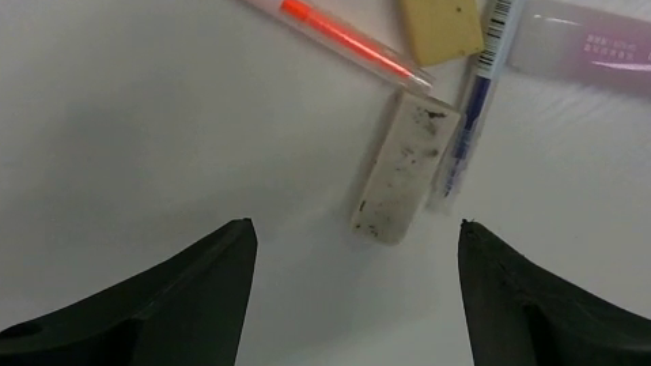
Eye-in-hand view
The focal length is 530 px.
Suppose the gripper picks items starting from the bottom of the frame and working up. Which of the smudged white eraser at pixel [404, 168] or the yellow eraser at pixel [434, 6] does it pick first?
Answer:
The smudged white eraser
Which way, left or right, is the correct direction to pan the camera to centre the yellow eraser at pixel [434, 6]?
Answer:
Right
